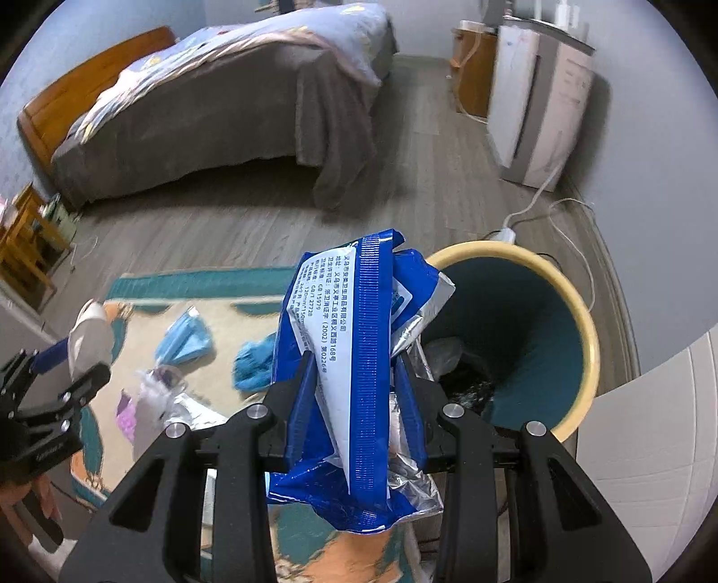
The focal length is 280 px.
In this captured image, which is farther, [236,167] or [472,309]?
[236,167]

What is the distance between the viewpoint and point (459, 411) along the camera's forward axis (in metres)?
0.073

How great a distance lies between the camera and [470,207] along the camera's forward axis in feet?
2.363

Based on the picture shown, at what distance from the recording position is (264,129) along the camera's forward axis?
1.974 ft

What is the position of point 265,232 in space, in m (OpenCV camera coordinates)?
(-0.247, -0.168, 0.717)

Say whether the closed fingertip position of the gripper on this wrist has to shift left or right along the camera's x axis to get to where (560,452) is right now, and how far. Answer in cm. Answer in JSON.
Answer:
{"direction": "right", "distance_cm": 5.5}

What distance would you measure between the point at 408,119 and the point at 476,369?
1122mm

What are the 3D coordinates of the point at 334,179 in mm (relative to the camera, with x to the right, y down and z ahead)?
(-56, -306, 699)

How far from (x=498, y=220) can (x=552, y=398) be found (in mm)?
570

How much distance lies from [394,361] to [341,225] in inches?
24.87

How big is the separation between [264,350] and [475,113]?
1480 mm

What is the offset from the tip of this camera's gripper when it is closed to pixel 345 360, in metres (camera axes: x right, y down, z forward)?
(-0.005, -0.010, -0.024)

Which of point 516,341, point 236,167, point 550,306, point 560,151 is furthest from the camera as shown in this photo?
point 236,167

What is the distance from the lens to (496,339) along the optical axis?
422mm

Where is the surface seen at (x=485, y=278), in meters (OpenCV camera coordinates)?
(0.171, -0.019, 0.335)

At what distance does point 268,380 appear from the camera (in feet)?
0.828

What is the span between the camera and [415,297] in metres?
0.117

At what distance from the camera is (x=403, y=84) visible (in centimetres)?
143.3

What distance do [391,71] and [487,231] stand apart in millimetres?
1920

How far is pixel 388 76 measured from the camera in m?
1.557

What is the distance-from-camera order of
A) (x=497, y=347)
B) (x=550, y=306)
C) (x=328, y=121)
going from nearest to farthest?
(x=550, y=306) → (x=497, y=347) → (x=328, y=121)

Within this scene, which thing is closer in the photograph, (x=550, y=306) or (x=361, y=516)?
(x=361, y=516)

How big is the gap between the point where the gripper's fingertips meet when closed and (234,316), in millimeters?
235

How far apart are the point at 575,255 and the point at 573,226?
0.136 m

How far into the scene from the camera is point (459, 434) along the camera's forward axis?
0.212 ft

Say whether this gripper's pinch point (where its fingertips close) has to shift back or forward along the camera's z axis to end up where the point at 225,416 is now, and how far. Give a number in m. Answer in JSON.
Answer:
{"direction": "forward", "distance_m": 0.123}

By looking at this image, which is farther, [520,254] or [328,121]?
[328,121]
